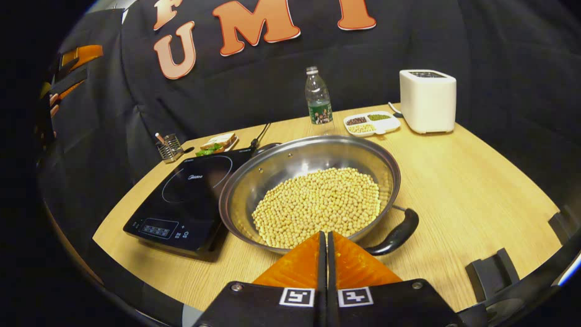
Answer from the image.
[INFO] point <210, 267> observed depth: 230 mm.
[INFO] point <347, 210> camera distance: 257 mm.
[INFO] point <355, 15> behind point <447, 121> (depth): 180 mm.
